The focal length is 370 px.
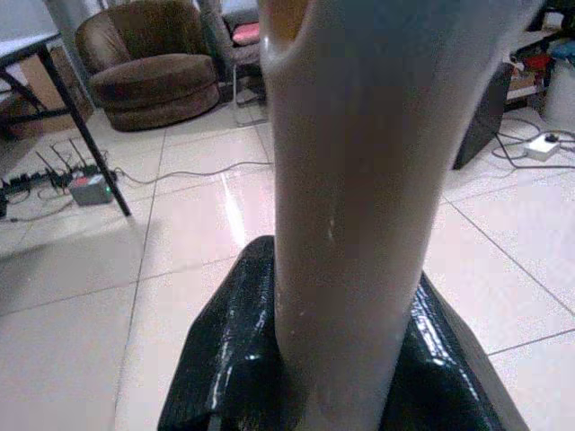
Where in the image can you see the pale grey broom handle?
(359, 179)

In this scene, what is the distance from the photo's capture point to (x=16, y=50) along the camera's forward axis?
0.90 m

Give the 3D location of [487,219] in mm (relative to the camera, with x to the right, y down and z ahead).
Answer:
(603, 11, 1102)

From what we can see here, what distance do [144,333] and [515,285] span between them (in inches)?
37.71

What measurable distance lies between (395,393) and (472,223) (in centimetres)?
117.3

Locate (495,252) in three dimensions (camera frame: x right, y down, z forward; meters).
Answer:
(0.569, 0.101, 0.998)

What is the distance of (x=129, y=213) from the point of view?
1.39 metres

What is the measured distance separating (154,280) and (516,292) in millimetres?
990

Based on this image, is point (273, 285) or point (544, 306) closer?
point (273, 285)

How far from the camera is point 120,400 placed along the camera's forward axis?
82.0cm

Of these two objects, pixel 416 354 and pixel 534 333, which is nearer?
pixel 416 354

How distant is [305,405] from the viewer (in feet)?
0.20

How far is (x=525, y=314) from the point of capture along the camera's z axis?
0.85 metres

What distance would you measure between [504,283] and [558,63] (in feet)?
3.21

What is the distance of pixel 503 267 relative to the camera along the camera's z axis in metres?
0.96

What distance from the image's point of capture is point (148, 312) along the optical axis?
39.67 inches

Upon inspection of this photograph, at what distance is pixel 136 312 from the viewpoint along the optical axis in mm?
1014

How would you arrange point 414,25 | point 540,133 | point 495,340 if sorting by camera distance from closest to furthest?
point 414,25 < point 495,340 < point 540,133

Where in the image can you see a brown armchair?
(149, 63)
